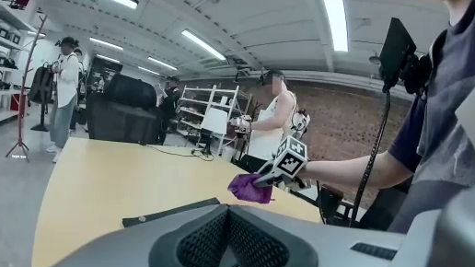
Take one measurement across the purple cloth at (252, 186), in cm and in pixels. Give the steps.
Real size ≈ 14.2 cm
Opposite edges: (230, 183), (270, 190)
Apparent size = √((270 - 230)² + (190 - 183)²) = 41 px
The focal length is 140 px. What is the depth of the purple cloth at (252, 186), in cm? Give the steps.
Distance = focal length · real size / apparent size = 140 · 14.2 / 41 = 48.5 cm
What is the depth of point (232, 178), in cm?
78.6
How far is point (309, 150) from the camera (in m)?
2.758
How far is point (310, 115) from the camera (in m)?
2.799
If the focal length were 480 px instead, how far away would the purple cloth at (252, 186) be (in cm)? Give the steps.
Distance = focal length · real size / apparent size = 480 · 14.2 / 41 = 166.2 cm
